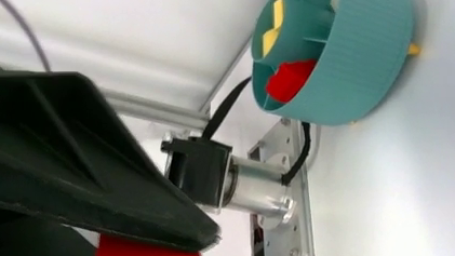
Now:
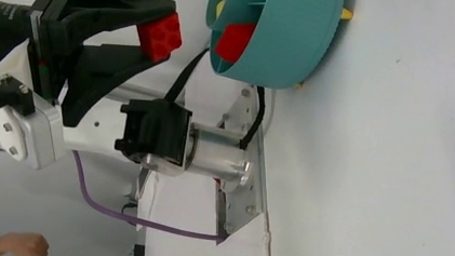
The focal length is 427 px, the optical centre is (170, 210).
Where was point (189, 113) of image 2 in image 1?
[229, 149]
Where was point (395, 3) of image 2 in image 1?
out of view
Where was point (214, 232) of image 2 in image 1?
out of view
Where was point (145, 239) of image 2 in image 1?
out of view
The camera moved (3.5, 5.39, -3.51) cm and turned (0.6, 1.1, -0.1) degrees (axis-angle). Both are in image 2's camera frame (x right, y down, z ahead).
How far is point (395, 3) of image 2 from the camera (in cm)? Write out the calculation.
Match in image 1: out of view, so can't triangulate
Depth by eye ~ 35.9 cm
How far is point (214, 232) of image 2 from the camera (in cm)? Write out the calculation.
Match in image 1: out of view, so can't triangulate
Depth by eye ~ 63.3 cm
